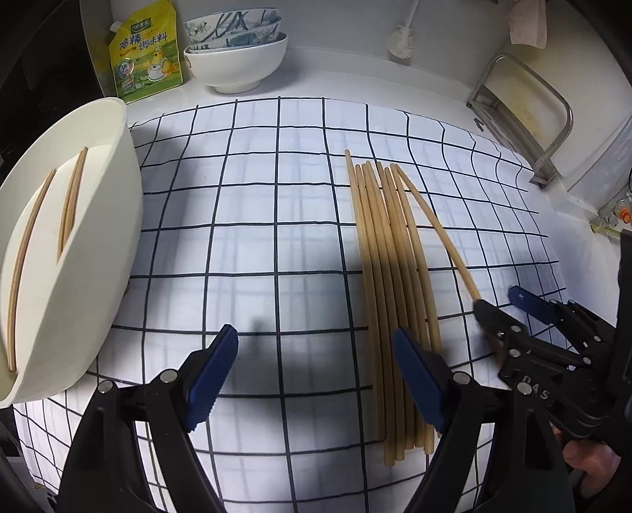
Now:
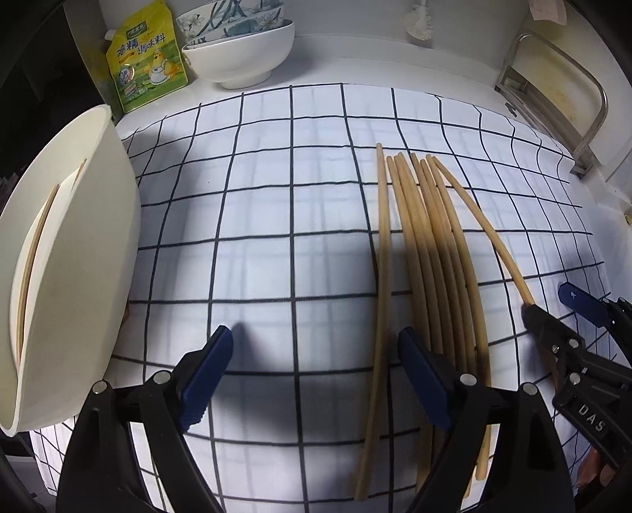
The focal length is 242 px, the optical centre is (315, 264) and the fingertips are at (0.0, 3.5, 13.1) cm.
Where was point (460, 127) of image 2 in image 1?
[424, 140]
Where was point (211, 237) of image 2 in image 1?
[207, 223]
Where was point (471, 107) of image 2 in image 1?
[437, 123]
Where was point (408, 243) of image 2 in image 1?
[369, 234]
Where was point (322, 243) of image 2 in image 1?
[300, 231]
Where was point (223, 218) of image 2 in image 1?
[218, 208]
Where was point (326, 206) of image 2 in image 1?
[304, 202]
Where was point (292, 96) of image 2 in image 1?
[279, 106]
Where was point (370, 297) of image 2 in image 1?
[337, 273]
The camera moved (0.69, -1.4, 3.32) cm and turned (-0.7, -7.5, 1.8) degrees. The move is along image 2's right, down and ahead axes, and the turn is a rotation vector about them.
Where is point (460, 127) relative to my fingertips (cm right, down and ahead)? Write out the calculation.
Same point in image 1: (424, 140)
Lens distortion: too large to triangulate
Depth by eye ≈ 17.8 cm
Right of the camera ≈ 14.3 cm
Down from the camera ≈ -13.5 cm
From the fingertips = (right, down, depth) - fingertips = (14.3, -13.5, 17.8) - (0.0, 3.5, 13.1) = (14.3, -17.0, 4.7) cm
Is that point where the fingertips would close? no
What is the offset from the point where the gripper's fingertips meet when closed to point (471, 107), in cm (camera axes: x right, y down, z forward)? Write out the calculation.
Same point in image 1: (437, 123)
Lens distortion: too large to triangulate
Depth by eye ≈ 16.8 cm
Right of the camera ≈ 15.9 cm
Down from the camera ≈ -16.0 cm
From the fingertips = (right, down, depth) - fingertips = (15.9, -16.0, 16.8) - (0.0, 3.5, 13.1) = (15.9, -19.5, 3.7) cm
Is that point where the fingertips would close? no
